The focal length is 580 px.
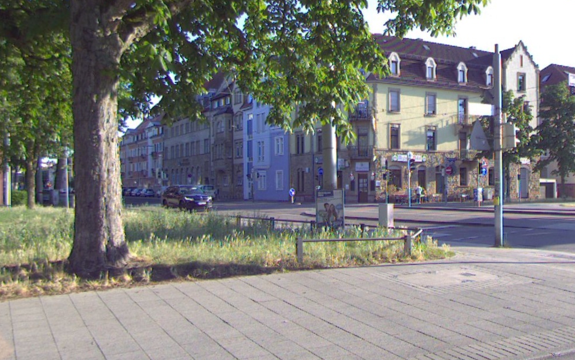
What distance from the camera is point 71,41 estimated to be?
25.9 ft

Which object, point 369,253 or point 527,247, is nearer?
point 369,253

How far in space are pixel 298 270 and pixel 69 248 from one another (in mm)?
3052

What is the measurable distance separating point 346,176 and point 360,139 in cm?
385

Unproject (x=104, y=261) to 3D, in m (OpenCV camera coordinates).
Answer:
(-2.38, 1.03, 8.02)

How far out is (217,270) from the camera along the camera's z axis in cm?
827

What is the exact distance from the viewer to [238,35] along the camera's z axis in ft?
37.0

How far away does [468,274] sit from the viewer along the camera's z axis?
26.4ft

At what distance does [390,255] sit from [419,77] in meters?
50.2

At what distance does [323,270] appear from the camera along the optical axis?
834 centimetres

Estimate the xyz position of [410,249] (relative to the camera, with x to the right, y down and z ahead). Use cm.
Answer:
(217, 116, 993)

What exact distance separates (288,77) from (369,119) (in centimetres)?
4319

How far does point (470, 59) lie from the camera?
6281 cm

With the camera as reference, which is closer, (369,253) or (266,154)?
(369,253)

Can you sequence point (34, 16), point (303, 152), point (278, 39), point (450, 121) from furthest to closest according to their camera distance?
point (303, 152) > point (450, 121) > point (278, 39) > point (34, 16)

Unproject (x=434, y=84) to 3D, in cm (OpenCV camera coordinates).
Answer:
(1520, -950, 5824)

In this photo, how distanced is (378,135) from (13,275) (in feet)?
162

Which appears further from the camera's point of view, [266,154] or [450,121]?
[266,154]

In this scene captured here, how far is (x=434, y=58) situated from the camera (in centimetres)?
5969

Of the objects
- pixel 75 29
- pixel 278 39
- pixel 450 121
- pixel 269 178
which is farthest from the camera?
pixel 269 178

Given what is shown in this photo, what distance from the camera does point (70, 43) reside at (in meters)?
7.94

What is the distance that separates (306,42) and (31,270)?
6.75 m

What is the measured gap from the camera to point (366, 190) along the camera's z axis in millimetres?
55140
